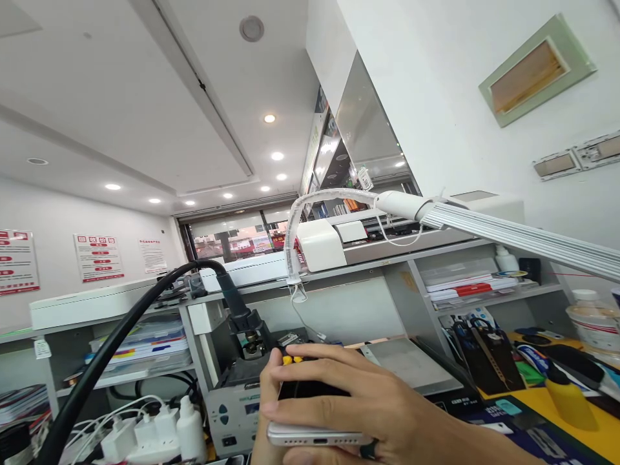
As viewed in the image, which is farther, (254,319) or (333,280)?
(333,280)

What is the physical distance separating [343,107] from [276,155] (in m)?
1.795

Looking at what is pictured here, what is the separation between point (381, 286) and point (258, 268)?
41.4cm

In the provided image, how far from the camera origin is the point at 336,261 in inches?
18.49

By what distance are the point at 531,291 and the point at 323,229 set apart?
0.529 meters

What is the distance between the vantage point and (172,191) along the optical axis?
128.82 inches

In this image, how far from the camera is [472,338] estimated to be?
437 millimetres

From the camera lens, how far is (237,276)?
46.2cm

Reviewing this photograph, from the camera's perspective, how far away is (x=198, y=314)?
454 millimetres

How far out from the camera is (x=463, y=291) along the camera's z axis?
0.488 m

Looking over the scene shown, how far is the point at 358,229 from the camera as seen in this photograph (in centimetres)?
50.4

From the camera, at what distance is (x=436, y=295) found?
1.591ft

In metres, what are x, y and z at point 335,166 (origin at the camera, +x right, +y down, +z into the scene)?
(0.206, -0.705, 1.688)

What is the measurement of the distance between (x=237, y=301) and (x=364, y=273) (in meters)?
0.401

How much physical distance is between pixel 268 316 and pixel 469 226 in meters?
0.644

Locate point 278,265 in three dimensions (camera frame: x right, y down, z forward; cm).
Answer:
(-7.5, 10.4, 48.0)

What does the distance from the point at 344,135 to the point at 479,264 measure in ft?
3.530

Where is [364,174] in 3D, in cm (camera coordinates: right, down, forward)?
(28.8, -41.1, 112.4)

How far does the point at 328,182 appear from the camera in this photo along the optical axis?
1.993 m
